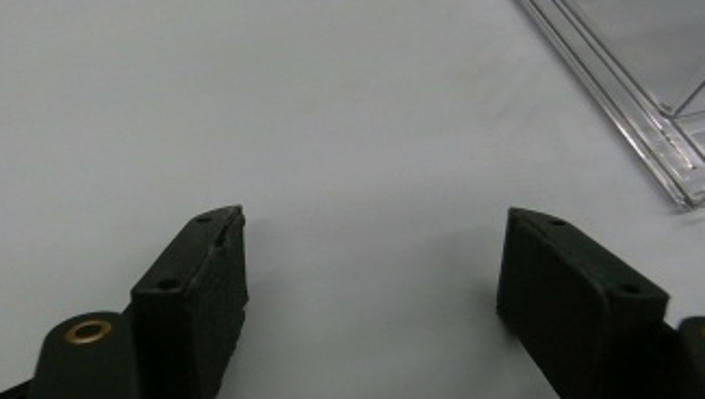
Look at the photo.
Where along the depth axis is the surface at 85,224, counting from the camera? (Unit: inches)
about 5 in
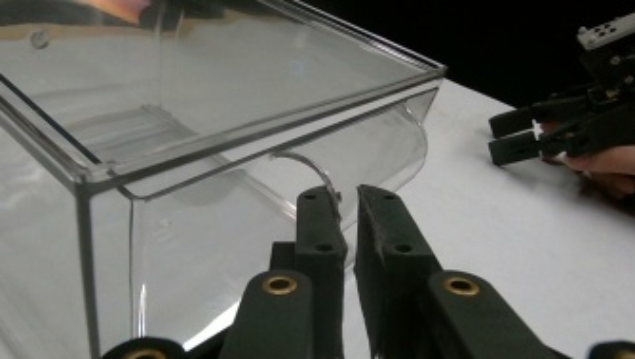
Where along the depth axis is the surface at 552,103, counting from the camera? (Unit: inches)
about 17 in
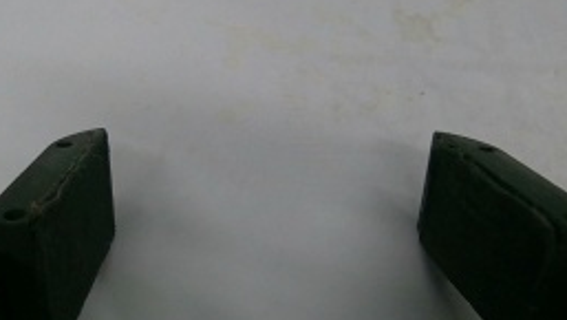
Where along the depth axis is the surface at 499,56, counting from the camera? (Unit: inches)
about 6 in
